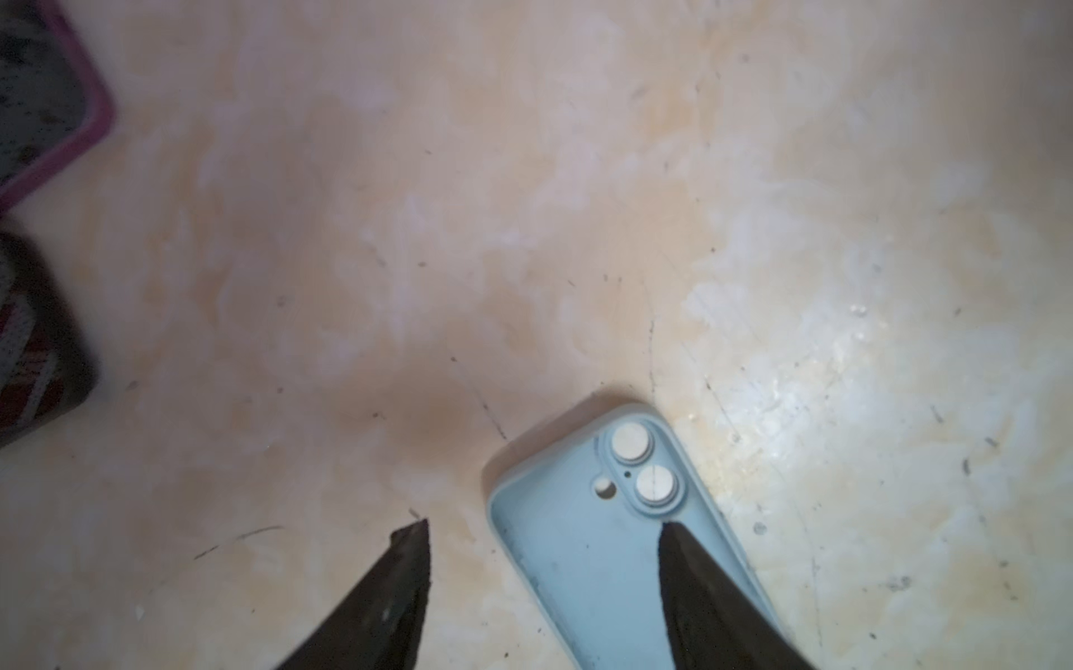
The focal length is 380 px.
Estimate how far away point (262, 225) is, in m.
0.143
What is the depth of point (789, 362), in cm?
13.2
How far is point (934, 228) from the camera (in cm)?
12.3
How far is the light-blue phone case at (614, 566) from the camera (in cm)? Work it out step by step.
Physical size ≈ 7.8 cm
Endpoints: (542, 609), (716, 507)
Size in pixels = sqrt((716 - 542)^2 + (609 - 507)^2) = 202 px
Distance from the camera = focal length * physical size / size in pixels = 380 * 7.8 / 202 = 14.7 cm
